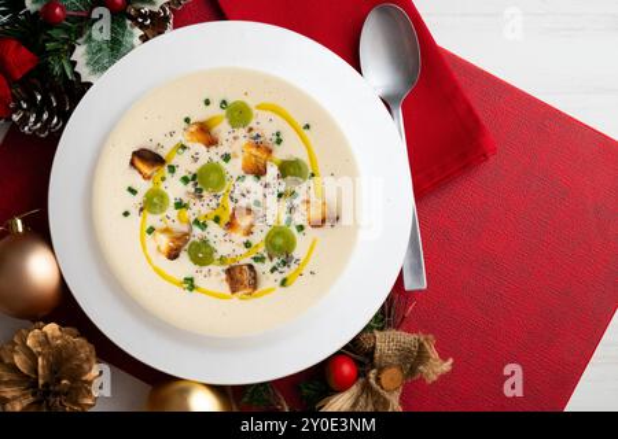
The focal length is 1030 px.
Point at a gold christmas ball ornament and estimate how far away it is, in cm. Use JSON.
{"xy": [187, 398], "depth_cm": 69.8}
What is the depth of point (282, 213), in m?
0.709
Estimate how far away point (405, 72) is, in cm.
75.2
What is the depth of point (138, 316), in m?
0.708
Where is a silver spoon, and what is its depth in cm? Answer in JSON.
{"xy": [393, 89], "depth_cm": 75.1}
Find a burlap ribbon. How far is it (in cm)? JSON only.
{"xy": [383, 360], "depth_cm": 72.0}
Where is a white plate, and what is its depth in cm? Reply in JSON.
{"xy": [341, 294], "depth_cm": 71.0}
